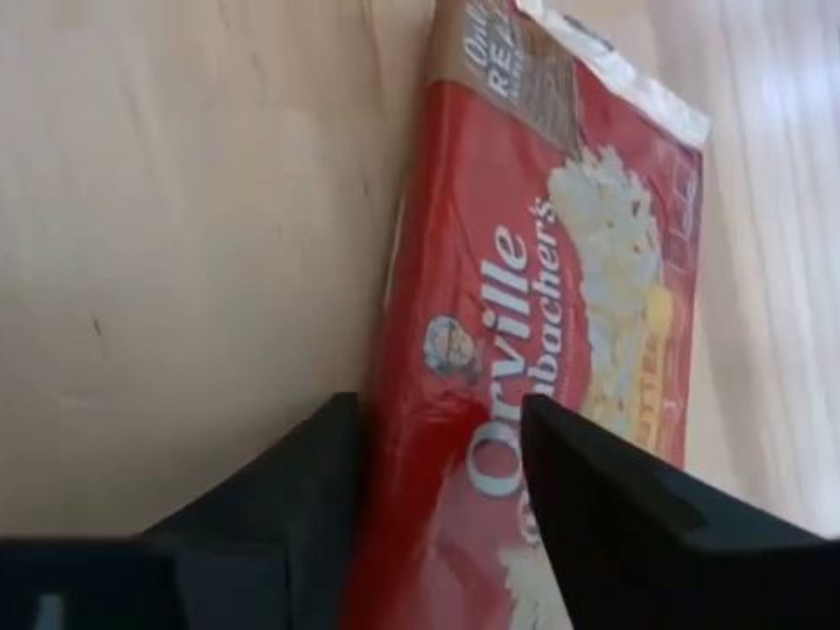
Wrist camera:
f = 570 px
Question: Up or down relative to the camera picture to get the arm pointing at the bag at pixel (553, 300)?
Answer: Up.

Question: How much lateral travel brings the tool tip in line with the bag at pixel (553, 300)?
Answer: 23 millimeters right.

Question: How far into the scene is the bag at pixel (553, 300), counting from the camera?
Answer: 119 millimeters.

